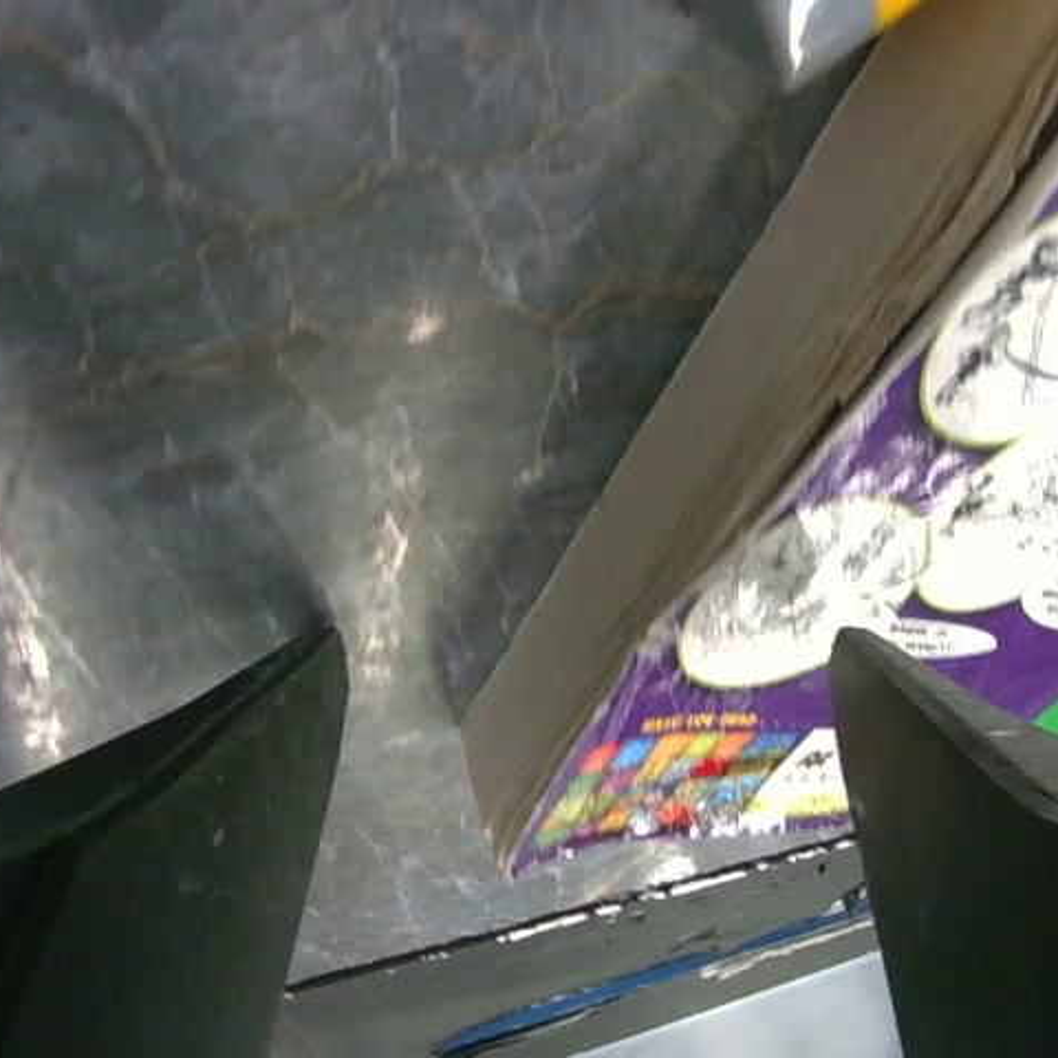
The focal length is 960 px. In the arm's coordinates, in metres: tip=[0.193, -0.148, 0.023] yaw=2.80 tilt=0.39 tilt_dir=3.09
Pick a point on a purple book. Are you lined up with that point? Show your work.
Purple book: at (970, 441)
Where the gripper would land: (587, 651)
Offset right in the image ≈ 0.053 m
Offset up in the image ≈ 0.034 m
Image right, in the arm's axes = (cos(yaw), sin(yaw)) = (cos(2.80), sin(2.80)) = (-0.942, 0.335)
Image up, in the arm's axes = (-sin(yaw), cos(yaw)) = (-0.335, -0.942)
Move = offset right × image right + offset up × image up = 0.053 × (-0.942, 0.335) + 0.034 × (-0.335, -0.942) = (-0.061, -0.014) m
New position = tip + move = (0.193, -0.148) + (-0.061, -0.014) = (0.132, -0.162) m
Length of the move = √((-0.061)² + (-0.014)²) = 0.063 m
Lined up (within 0.02 m)? 0.063 ≥ 0.02, so no
